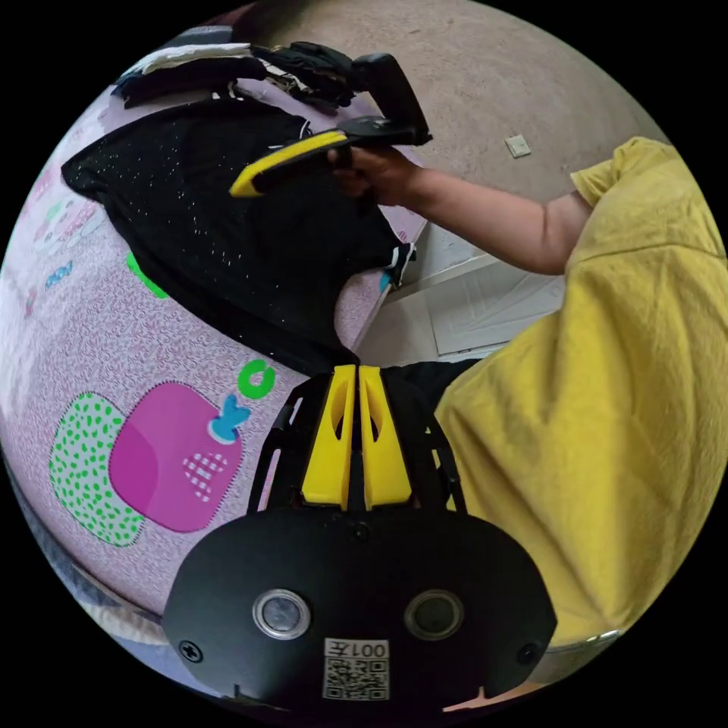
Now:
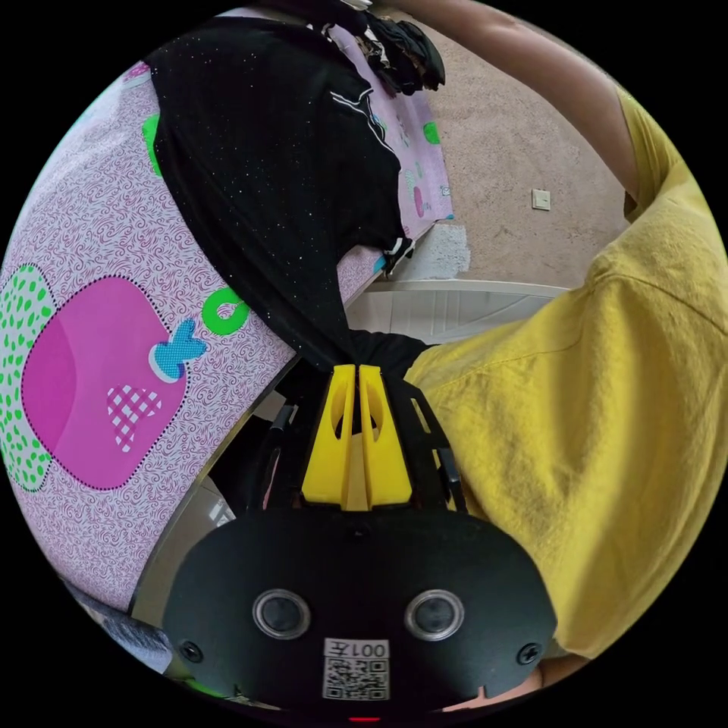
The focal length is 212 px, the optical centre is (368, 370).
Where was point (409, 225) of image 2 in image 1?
[403, 229]
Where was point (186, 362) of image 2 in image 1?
[237, 426]
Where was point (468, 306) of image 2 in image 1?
[499, 278]
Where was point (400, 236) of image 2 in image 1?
[396, 246]
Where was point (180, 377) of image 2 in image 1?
[236, 438]
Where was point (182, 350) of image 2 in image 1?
[232, 418]
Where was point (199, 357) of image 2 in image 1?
[246, 420]
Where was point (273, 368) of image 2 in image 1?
hidden
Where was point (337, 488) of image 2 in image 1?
on the gripper
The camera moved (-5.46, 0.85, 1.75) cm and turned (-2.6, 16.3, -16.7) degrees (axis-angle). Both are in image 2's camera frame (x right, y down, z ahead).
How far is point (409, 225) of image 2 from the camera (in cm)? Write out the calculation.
Match in image 1: (403, 229)
Lens distortion: too large to triangulate
Depth ~ 56.9 cm
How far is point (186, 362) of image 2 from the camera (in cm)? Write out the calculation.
Match in image 1: (237, 426)
Lens distortion: too large to triangulate
Depth ~ 13.8 cm
